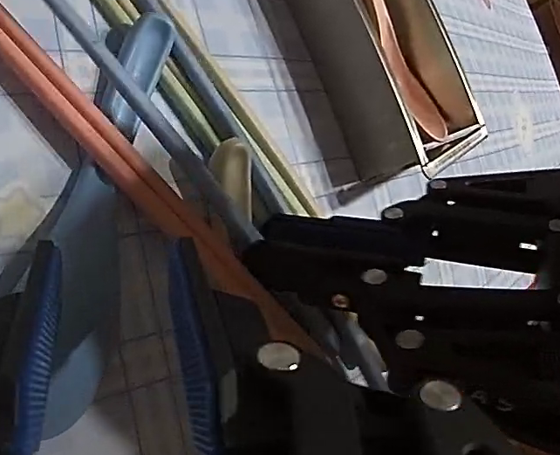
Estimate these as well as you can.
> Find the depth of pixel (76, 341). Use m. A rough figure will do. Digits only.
0.15
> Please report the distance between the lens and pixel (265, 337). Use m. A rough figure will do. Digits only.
0.09
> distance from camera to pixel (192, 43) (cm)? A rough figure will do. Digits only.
20
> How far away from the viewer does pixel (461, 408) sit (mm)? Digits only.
79
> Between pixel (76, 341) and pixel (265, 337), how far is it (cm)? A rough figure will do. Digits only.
8
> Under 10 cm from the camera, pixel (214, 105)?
no
